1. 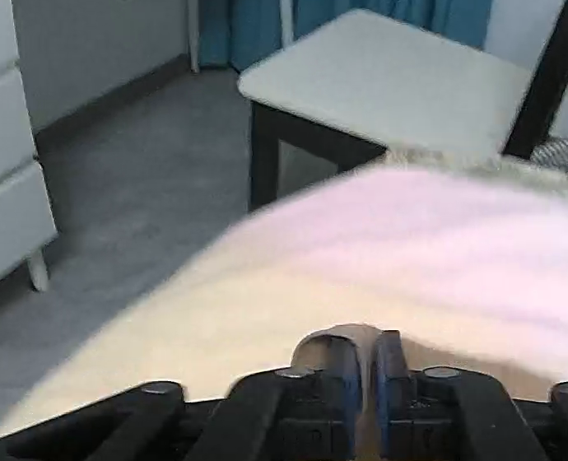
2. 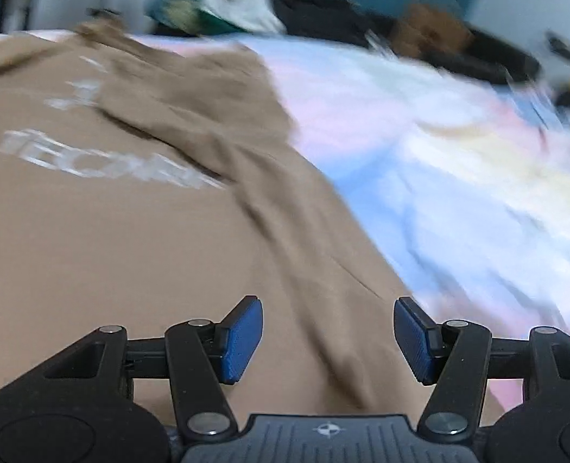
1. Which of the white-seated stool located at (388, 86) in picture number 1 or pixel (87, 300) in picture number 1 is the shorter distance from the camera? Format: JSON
{"estimate": "white-seated stool located at (388, 86) in picture number 1"}
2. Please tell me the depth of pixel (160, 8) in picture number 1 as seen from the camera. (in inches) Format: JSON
{"estimate_in": 62.0}
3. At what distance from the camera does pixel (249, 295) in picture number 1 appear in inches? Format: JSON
{"estimate_in": 8.3}
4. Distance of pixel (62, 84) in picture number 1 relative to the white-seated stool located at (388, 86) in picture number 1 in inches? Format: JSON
{"estimate_in": 35.3}
